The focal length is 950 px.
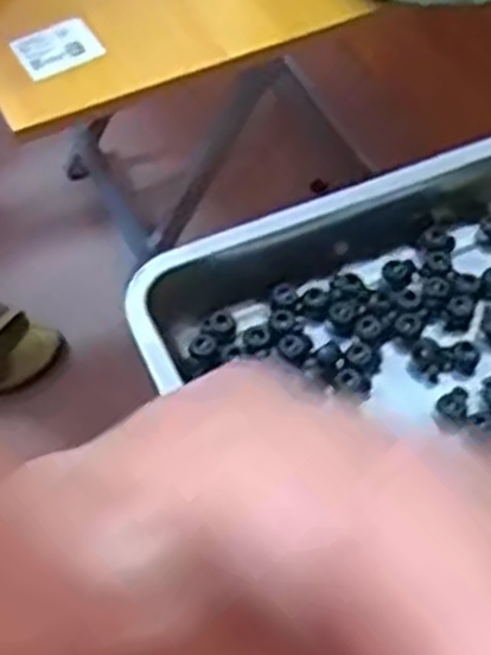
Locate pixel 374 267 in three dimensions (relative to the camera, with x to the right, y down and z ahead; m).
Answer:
(0.079, -0.037, 0.584)

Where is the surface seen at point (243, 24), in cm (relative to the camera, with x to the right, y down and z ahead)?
(-0.1, -26.0, 81.1)

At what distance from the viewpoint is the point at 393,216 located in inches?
23.76

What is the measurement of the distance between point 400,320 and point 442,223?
0.077 m

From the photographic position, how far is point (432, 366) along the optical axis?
55.3 centimetres

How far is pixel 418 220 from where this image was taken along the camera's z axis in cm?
60.5

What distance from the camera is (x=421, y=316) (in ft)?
1.873

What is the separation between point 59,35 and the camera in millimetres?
724

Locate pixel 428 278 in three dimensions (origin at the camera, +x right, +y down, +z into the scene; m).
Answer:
(0.112, -0.030, 0.582)

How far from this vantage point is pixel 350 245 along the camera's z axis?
23.80 inches

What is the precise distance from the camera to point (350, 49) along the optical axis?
0.989 metres

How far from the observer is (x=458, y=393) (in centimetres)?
53.4

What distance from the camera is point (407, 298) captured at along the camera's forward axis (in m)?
0.574
